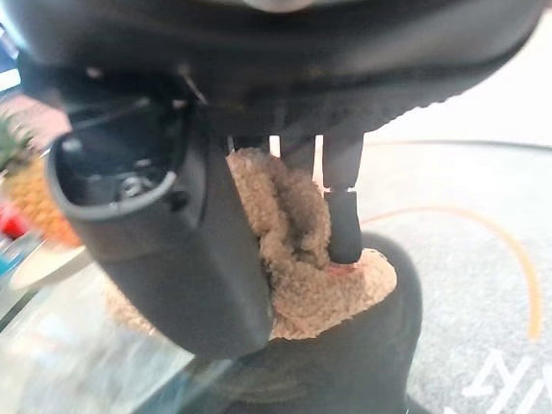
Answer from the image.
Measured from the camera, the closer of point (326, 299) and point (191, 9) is point (191, 9).
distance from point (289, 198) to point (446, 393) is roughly 3.8 inches
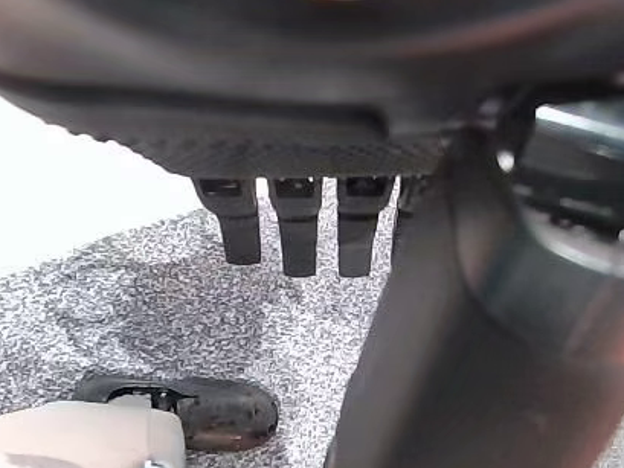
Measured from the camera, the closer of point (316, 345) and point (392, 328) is point (392, 328).
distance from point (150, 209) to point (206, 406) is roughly 8.3 inches
